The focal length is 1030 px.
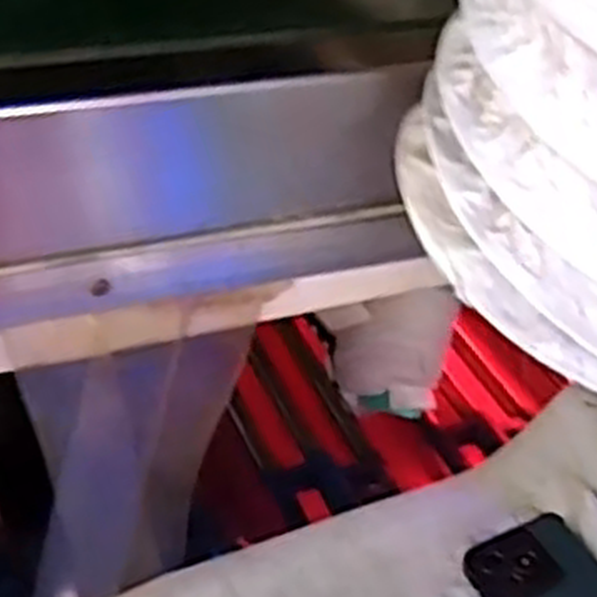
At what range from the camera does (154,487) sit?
0.608 metres

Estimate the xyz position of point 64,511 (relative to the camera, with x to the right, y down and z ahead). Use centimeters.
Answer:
(-13.3, 12.2, 59.5)

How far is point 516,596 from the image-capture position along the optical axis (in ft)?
2.061

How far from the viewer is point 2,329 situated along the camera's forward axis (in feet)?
1.679

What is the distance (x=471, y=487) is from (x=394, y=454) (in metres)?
0.283

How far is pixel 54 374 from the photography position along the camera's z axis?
53.7cm

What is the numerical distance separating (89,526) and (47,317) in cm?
14.8

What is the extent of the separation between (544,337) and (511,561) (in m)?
0.263

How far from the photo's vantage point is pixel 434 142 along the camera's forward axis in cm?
44.0

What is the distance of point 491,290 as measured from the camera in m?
0.441

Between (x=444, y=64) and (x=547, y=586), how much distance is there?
35.6 cm

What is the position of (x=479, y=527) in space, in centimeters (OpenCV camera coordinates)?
(12.3, 15.6, 68.9)

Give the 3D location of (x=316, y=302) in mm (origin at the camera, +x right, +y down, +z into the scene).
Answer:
(10, 2, 566)

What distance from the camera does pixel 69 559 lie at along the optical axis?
60.7 centimetres

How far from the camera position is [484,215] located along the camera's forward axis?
1.396 ft

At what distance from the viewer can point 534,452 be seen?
74.1 cm

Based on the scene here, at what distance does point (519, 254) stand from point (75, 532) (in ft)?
1.058

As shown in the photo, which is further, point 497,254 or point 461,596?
point 461,596

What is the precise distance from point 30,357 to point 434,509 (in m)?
0.319
